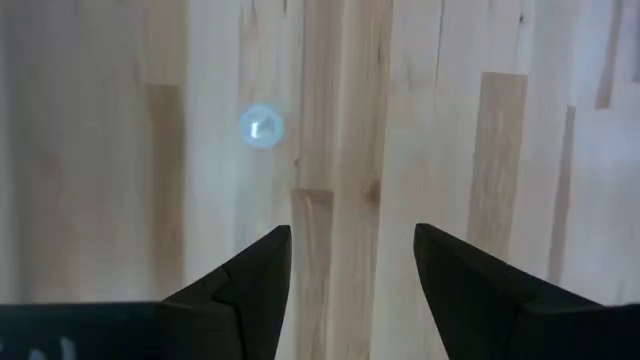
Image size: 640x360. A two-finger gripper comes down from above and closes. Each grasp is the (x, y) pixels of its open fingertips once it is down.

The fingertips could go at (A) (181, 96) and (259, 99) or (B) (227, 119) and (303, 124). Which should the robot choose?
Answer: B

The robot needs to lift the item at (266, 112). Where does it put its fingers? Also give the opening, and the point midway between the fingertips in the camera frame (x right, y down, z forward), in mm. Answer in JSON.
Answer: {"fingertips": [[246, 154], [284, 103]], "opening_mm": 50, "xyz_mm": [-45, -43, 253]}

